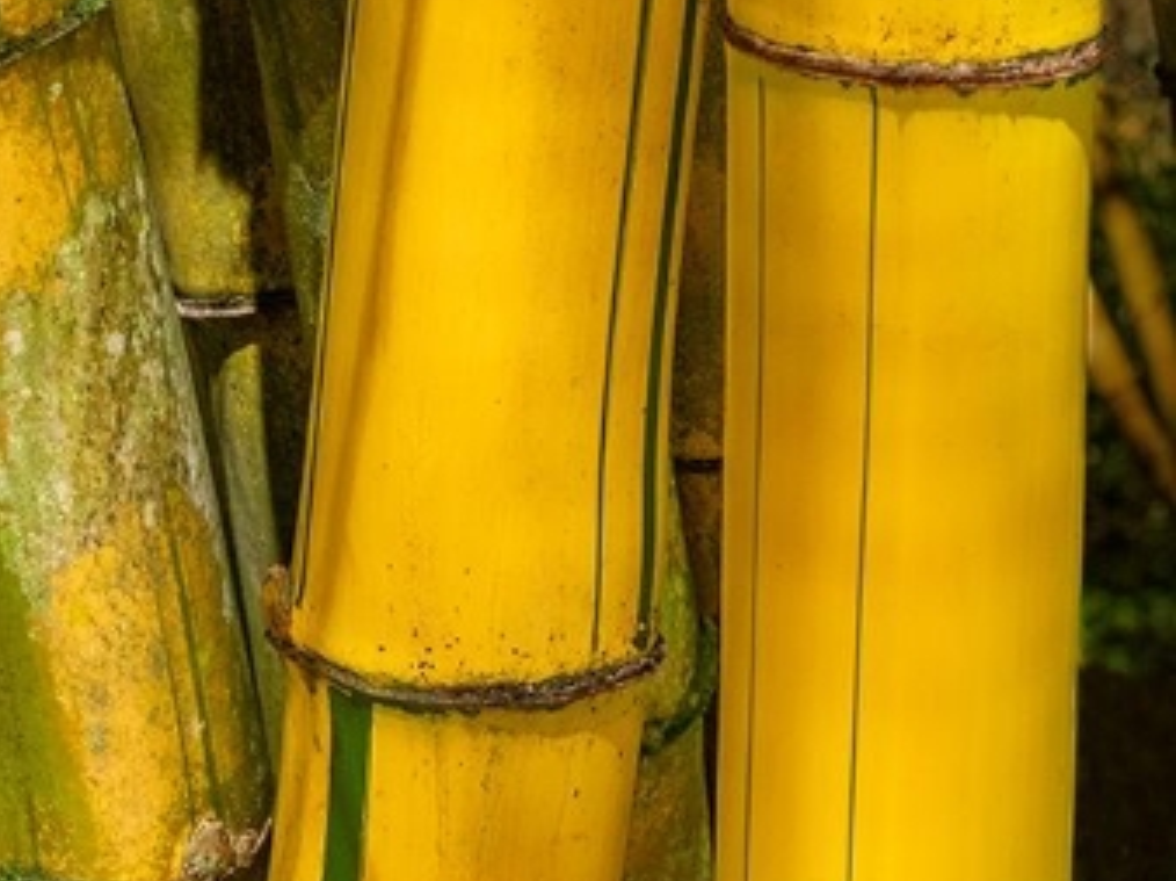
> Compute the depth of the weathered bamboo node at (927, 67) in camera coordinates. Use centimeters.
I'd estimate 111 cm.
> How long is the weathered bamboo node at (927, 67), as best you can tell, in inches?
It's 3 in long.
